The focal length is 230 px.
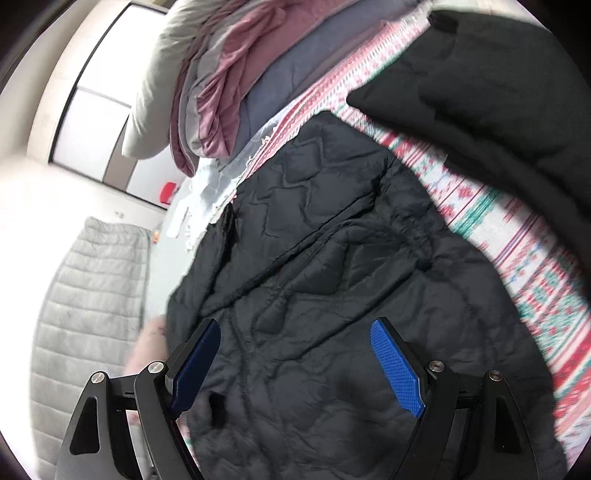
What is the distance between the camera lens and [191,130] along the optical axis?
0.481 meters

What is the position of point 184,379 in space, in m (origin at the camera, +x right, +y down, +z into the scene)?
(-0.040, 0.043, 0.067)

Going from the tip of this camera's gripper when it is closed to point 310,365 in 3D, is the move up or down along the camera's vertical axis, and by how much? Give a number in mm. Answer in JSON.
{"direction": "down", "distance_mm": 66}

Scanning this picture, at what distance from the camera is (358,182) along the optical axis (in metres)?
0.219

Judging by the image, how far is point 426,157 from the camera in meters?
0.206

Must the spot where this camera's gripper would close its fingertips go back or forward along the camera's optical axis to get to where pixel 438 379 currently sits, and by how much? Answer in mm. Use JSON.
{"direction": "back", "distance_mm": 68}

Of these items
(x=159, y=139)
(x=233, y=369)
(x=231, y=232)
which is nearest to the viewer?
(x=233, y=369)

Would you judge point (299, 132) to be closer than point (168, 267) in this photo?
Yes

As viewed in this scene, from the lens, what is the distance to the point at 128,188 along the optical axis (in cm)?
163.1

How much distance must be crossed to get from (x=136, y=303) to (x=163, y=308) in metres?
0.461

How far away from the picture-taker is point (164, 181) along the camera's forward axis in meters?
1.735

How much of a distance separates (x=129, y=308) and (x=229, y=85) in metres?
1.129

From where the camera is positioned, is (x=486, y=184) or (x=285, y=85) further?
(x=285, y=85)

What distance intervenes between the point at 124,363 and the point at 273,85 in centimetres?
118.5

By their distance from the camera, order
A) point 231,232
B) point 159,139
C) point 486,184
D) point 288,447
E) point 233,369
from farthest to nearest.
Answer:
1. point 159,139
2. point 231,232
3. point 233,369
4. point 288,447
5. point 486,184

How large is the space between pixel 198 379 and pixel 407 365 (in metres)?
0.082

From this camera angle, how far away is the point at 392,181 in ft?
0.660

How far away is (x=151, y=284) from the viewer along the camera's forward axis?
1.038 metres

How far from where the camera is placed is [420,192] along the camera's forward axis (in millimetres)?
182

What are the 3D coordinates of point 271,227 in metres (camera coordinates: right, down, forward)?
(-0.032, -0.042, 0.297)

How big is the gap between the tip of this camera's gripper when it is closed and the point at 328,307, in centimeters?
8.3

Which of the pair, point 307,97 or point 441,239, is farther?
point 307,97

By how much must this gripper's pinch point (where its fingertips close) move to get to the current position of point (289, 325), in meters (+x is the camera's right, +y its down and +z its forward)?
(-0.009, 0.034, 0.109)

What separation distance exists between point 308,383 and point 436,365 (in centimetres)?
15.8

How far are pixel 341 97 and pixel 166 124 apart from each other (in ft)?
1.483

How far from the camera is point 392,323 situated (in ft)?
0.520

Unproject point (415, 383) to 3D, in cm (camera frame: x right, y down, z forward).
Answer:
(4.2, 4.3, 6.3)
